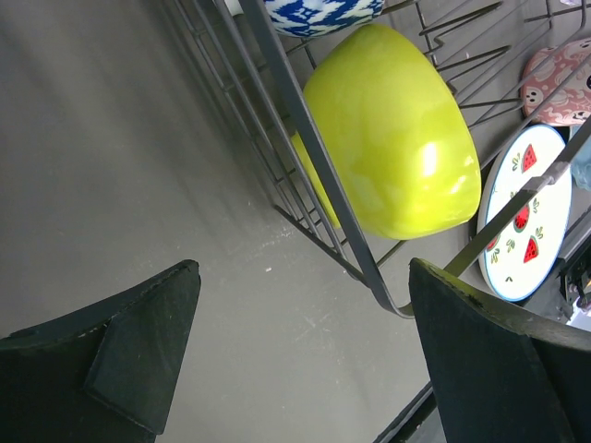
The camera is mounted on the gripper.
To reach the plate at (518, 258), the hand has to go right.
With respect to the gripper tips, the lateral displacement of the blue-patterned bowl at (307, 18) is 0.001 metres to the right.
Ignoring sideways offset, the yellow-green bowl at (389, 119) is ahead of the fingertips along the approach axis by 0.039 metres.
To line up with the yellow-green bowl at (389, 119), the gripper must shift right.
